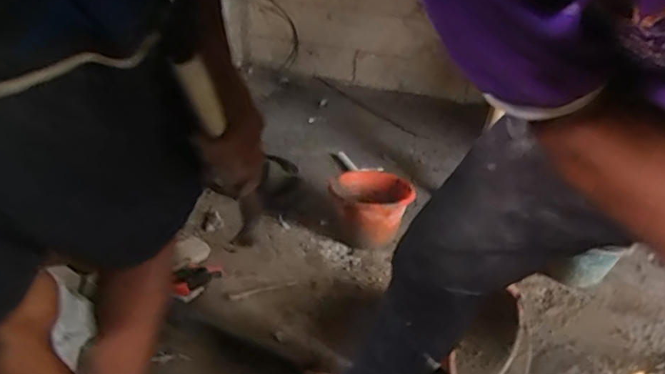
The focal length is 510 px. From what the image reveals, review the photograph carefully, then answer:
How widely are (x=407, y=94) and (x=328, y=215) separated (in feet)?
3.490

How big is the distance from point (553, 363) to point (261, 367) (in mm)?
640

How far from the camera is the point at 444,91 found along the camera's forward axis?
7.658ft

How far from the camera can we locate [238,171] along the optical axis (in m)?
0.559

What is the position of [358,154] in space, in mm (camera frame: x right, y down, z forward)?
(99, -121, 1903)

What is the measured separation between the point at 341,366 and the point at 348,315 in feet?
0.530

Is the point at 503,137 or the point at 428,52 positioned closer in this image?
the point at 503,137

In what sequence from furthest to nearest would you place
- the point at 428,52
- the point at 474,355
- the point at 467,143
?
the point at 428,52 → the point at 467,143 → the point at 474,355

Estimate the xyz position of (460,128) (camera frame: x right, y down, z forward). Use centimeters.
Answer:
(53.4, -24.5, 208.7)

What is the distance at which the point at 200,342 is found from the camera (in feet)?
3.527

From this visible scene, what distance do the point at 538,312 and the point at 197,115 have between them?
1.046 m

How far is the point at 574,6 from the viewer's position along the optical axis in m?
0.243

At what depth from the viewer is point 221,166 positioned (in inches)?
21.32

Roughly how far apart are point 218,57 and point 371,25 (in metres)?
2.000

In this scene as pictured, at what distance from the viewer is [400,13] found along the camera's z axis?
91.87 inches

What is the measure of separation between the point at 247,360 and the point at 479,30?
36.44 inches

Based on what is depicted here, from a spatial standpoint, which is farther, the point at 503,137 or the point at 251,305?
the point at 251,305

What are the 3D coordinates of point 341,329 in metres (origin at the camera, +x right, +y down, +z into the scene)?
(0.021, 0.331, 1.170)

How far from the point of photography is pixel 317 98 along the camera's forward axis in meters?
2.615

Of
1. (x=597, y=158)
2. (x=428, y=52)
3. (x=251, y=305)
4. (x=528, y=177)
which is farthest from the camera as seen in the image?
(x=428, y=52)

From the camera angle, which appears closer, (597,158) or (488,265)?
(597,158)

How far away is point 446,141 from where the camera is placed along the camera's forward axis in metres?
1.994

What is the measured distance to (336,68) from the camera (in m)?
2.421
